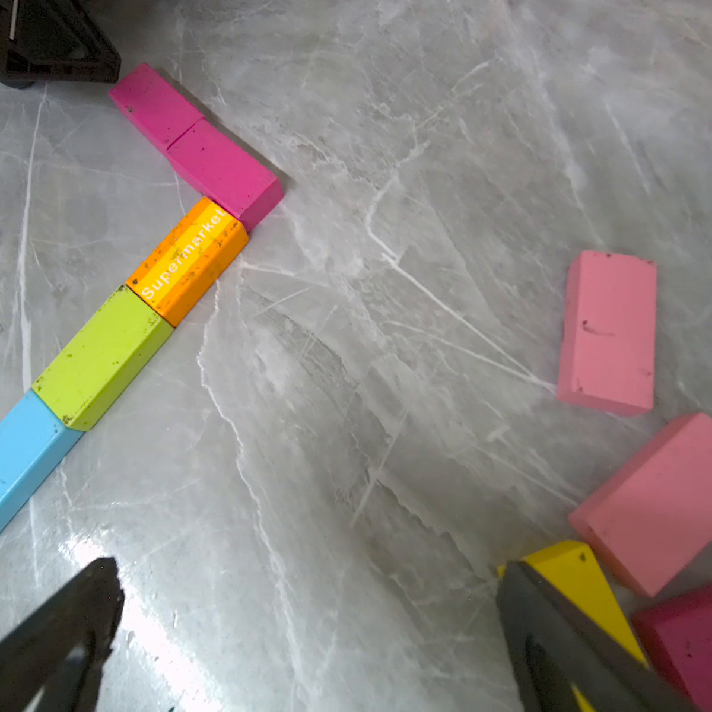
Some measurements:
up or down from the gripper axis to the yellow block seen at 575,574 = down
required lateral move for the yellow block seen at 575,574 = right
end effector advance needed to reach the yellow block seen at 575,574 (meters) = 0.03
